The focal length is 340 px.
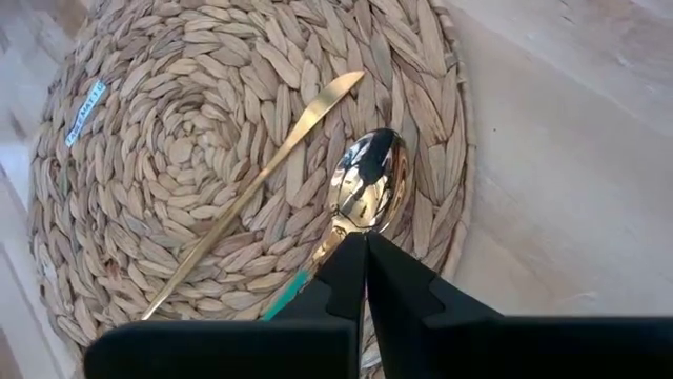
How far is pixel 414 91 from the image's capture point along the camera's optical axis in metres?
0.189

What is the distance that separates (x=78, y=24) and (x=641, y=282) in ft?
1.487

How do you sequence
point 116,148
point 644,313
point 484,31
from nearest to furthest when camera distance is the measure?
point 644,313, point 484,31, point 116,148

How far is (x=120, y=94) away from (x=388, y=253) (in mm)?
278

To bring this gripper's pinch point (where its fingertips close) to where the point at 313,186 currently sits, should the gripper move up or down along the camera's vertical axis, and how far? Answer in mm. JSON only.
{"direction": "up", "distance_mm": 21}

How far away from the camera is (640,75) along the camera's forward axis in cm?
16.4

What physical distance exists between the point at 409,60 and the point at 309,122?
67mm

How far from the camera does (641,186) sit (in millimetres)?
159

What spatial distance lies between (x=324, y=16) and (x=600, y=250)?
0.199m

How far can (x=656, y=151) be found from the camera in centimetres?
15.9

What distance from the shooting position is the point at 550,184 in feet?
0.565

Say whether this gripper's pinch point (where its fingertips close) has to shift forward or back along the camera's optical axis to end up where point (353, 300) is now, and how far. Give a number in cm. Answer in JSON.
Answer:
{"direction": "back", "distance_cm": 4.5}

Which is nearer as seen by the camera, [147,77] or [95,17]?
[147,77]

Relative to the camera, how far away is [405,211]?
0.595 feet

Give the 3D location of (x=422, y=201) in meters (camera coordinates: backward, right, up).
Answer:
(-0.180, 0.046, -0.006)

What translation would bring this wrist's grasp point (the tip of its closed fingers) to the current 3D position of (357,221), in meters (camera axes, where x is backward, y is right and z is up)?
(-0.064, 0.001, 0.003)

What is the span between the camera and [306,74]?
21.2 cm

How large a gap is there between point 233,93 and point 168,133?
6.2 centimetres

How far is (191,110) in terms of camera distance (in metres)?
0.246

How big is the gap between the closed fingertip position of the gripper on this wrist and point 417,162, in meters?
0.089

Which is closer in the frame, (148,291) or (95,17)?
(148,291)

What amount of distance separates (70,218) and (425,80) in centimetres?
29.7

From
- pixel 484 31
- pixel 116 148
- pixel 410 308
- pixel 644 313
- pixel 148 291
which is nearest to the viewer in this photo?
pixel 410 308

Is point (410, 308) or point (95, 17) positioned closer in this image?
point (410, 308)

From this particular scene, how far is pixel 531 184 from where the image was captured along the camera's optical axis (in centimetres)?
17.5

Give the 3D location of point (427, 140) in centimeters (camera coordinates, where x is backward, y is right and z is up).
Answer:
(-18.4, 5.0, 2.7)

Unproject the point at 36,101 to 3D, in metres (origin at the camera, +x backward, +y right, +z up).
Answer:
(-0.322, -0.284, 0.085)
